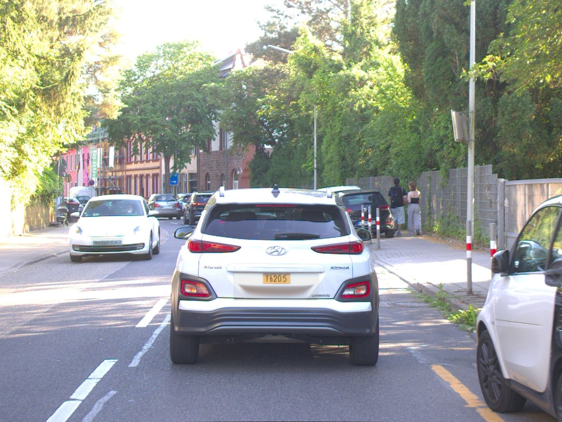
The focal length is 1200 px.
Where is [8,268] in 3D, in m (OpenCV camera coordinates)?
(-5.67, 1.18, 24.99)

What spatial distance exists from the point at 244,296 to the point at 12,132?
25909 millimetres

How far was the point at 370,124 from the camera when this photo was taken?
162ft

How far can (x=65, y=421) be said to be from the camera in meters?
8.02

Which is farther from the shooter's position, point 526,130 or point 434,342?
point 526,130

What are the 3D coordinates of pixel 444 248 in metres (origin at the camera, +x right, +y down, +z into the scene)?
(3.98, 0.91, 29.21)

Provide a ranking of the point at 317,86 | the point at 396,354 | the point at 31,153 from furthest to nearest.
the point at 317,86
the point at 31,153
the point at 396,354

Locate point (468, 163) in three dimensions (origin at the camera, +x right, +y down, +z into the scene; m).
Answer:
(4.82, -1.22, 31.00)

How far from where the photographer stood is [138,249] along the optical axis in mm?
26780

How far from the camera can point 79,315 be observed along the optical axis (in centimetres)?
1521

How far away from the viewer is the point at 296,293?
31.8ft

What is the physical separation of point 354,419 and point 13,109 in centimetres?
2801

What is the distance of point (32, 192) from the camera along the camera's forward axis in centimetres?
4187

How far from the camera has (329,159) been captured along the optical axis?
2319 inches

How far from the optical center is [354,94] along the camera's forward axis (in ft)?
168

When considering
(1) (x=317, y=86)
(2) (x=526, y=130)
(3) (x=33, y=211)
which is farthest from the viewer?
(1) (x=317, y=86)

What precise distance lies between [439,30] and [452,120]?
2403mm

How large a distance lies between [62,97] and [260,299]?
28130 mm

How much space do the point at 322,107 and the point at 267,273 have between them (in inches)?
2240

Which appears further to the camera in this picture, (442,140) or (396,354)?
(442,140)

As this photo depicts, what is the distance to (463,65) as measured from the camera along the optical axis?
31.1 m

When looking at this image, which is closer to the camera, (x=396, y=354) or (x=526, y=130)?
(x=396, y=354)

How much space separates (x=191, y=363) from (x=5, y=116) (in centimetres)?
2646
